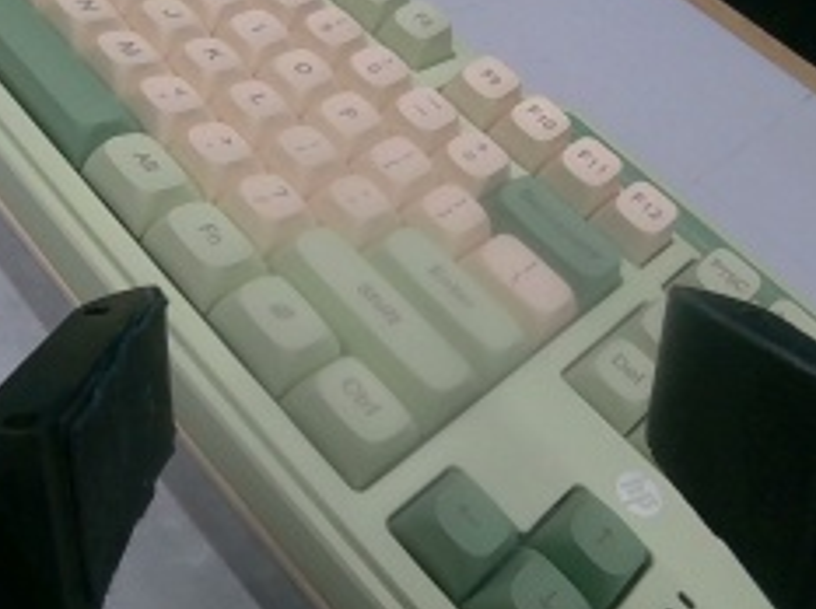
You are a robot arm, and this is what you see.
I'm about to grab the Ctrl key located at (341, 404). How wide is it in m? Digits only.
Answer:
0.022
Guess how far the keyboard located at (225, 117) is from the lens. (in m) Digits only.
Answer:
0.187
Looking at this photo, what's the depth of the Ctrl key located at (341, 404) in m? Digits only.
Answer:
0.143
